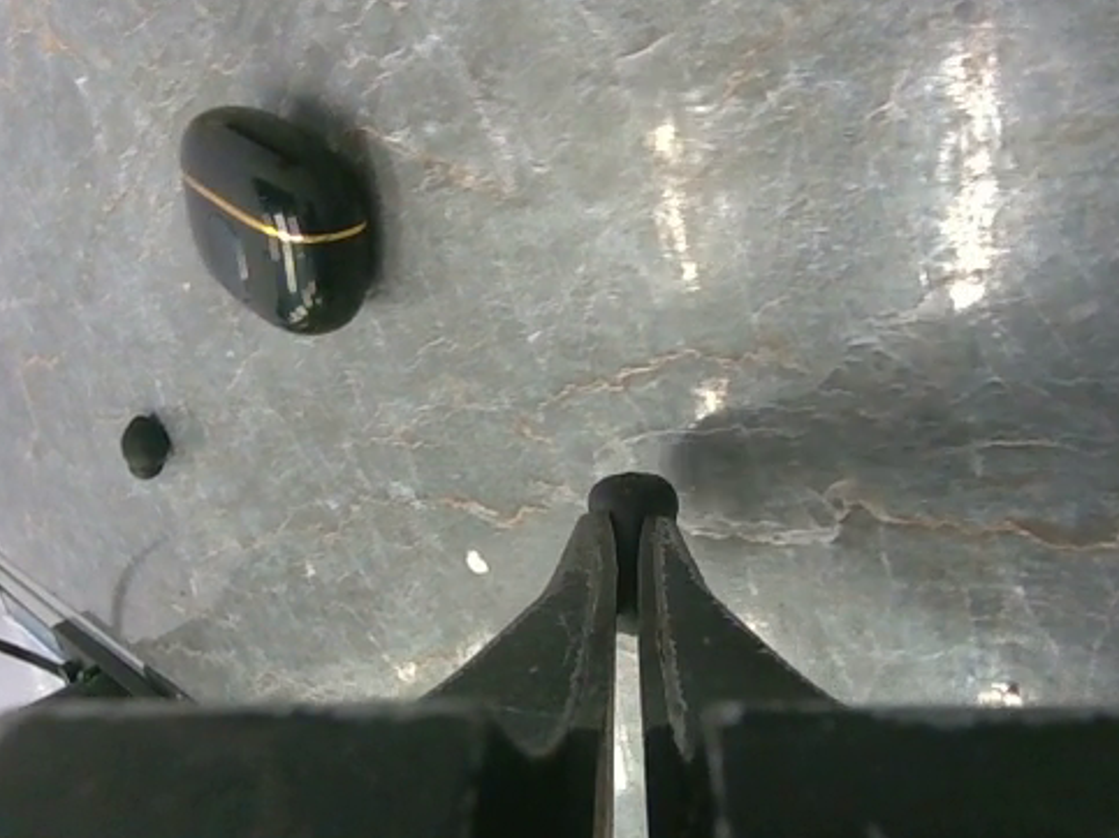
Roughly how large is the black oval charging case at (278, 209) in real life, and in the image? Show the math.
Actual size: about 4.8 cm
Opposite edges: (260, 112), (301, 333)
Size in pixels = sqrt((301 - 260)^2 + (333 - 112)^2) = 225 px
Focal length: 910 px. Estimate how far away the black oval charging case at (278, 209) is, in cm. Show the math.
Depth = focal length * actual size / size in pixels = 910 * 4.8 / 225 = 19.4 cm
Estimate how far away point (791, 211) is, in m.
0.13
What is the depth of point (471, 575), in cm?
22.7
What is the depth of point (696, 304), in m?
0.15
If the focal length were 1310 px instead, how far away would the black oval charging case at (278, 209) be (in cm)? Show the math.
Depth = focal length * actual size / size in pixels = 1310 * 4.8 / 225 = 27.9 cm
